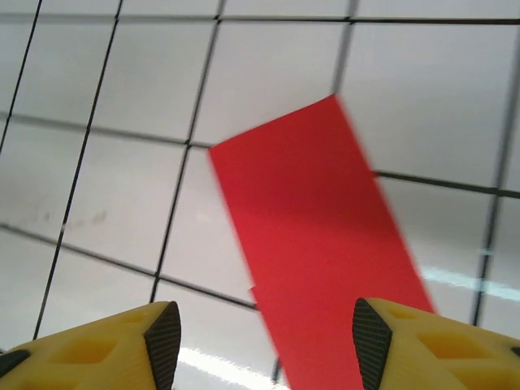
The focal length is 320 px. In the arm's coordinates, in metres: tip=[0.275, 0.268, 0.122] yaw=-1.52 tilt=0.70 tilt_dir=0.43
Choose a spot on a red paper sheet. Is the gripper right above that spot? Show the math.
Red paper sheet: at (322, 244)
Spot straight below the gripper: (320, 283)
Error right in the picture ≈ 0.002 m
Error up in the picture ≈ 0.024 m
Picture right, in the arm's axes = (cos(yaw), sin(yaw)) = (cos(-1.52), sin(-1.52)) = (0.051, -0.999)
Picture up, in the arm's axes = (-sin(yaw), cos(yaw)) = (0.999, 0.051)
Move = error right × picture right + error up × picture up = 0.002 × (0.051, -0.999) + 0.024 × (0.999, 0.051) = (0.024, -0.001) m
New position = tip + move = (0.275, 0.268) + (0.024, -0.001) = (0.299, 0.267) m
Distance to move = √(0.024² + (-0.001)²) = 0.024 m
Lined up (within 0.02 m)? 0.024 ≥ 0.02, so no
